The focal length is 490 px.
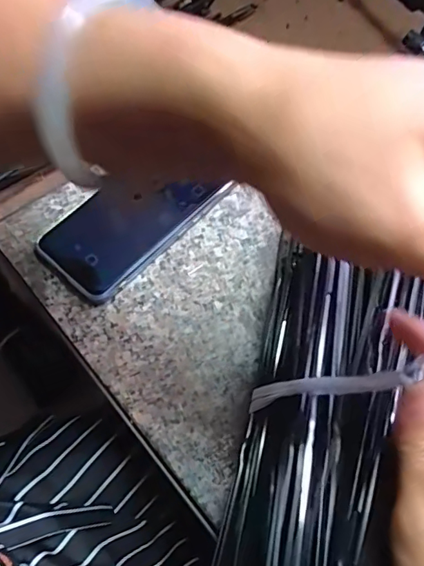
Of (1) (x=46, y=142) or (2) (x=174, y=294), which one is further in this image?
(2) (x=174, y=294)

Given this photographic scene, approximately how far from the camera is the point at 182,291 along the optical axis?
374mm

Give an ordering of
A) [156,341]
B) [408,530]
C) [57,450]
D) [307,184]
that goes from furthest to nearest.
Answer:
[57,450] → [156,341] → [408,530] → [307,184]

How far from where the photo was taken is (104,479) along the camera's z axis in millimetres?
439

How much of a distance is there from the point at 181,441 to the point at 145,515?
0.183 m

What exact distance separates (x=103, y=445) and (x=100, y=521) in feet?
0.233

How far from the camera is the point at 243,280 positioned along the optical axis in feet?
1.233

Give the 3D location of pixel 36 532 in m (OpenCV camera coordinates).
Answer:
(-0.139, 0.195, 0.365)

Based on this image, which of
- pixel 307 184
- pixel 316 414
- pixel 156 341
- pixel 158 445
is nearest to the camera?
pixel 307 184

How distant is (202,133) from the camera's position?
16.6 cm

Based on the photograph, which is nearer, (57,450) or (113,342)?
(113,342)

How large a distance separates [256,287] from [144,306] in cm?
8.4

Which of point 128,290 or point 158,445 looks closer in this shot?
point 158,445

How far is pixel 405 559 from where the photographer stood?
170 mm

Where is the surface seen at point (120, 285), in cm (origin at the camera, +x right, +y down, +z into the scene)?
(-6.8, 0.3, 37.0)

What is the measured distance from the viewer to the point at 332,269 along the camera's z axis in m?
0.275

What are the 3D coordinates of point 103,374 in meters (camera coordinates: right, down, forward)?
(-0.077, 0.065, 0.343)

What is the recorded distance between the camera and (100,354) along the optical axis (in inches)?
13.83

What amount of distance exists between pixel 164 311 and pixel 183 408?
7.6 centimetres

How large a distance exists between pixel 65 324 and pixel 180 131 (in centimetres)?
23.2

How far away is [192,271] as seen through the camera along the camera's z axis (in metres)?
0.383

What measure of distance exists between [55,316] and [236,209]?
0.536 ft

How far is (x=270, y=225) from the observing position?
0.400 metres
